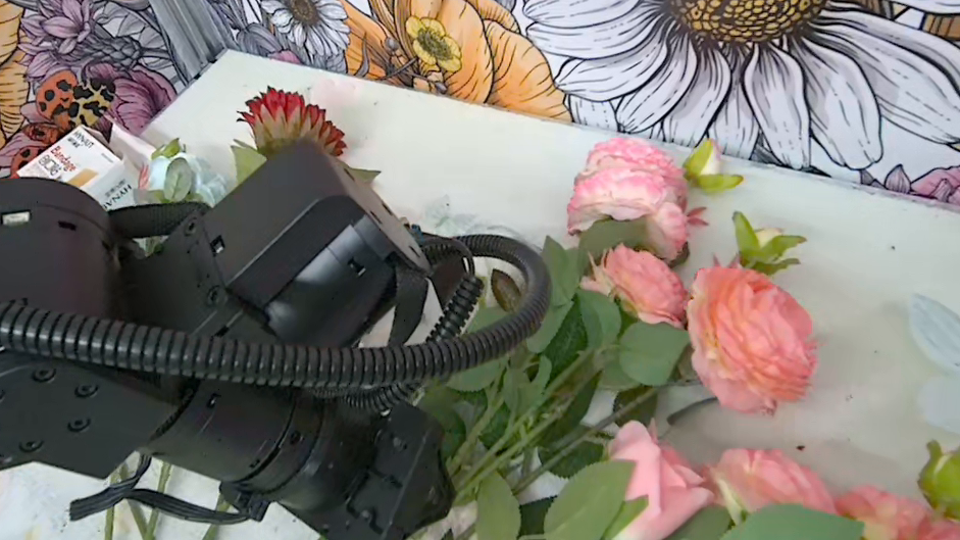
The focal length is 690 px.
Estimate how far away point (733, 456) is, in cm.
35.1
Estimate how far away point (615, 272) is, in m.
0.415
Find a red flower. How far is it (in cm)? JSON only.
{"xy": [299, 116], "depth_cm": 58.1}
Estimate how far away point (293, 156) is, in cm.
24.6
